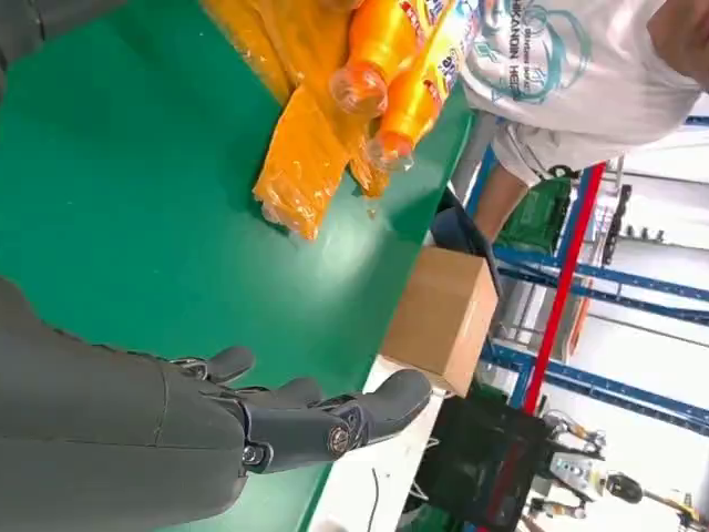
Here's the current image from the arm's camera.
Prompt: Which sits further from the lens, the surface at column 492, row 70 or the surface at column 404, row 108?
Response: The surface at column 492, row 70 is more distant.

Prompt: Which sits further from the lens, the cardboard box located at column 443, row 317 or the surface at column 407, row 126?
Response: The cardboard box located at column 443, row 317 is more distant.

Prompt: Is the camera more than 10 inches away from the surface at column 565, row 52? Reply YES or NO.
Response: YES

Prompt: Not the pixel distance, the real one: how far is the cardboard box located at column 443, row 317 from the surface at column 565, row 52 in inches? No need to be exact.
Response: roughly 18 inches

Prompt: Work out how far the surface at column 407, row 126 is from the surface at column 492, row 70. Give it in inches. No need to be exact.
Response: Estimated: 13 inches.

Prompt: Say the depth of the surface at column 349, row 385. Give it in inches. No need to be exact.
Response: The depth is 31 inches.

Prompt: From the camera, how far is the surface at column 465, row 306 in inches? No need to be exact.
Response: Close to 32 inches.

